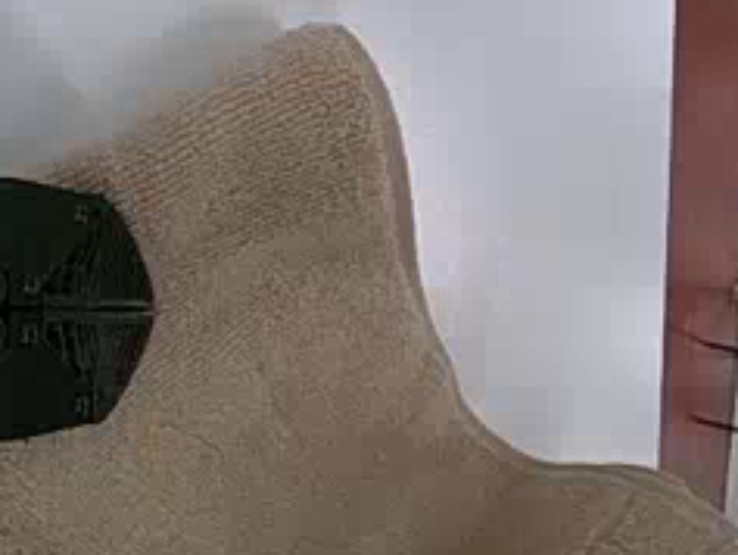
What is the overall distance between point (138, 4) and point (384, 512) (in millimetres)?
213

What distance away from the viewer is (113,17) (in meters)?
0.190

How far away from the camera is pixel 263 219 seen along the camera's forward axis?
0.229m

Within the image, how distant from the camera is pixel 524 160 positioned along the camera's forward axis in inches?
13.26

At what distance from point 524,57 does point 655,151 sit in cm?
15.4

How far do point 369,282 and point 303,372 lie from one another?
4.2cm

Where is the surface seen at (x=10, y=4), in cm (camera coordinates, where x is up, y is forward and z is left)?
(6.8, 17.2, 9.0)

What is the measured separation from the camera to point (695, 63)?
2.350 meters

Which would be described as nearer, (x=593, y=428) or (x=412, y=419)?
(x=412, y=419)

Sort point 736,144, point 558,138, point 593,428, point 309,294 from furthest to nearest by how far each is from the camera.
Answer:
point 736,144 → point 593,428 → point 558,138 → point 309,294

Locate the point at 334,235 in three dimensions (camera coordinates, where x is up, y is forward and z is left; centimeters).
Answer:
(1.5, 24.5, 1.2)

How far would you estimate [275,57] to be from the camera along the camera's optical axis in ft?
0.693

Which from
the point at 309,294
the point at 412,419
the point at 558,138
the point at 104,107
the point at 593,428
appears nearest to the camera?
the point at 104,107

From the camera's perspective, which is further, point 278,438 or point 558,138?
point 558,138

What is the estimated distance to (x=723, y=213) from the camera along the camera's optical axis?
9.632ft

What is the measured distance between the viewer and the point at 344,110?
0.746ft

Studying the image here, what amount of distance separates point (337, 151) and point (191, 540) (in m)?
0.147

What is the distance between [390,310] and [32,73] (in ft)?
0.482

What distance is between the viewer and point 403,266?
0.266 m

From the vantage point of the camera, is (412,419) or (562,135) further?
(562,135)

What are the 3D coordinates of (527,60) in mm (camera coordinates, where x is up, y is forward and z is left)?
(100, 317, -74)

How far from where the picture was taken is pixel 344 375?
0.266 meters

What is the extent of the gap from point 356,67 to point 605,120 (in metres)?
0.204
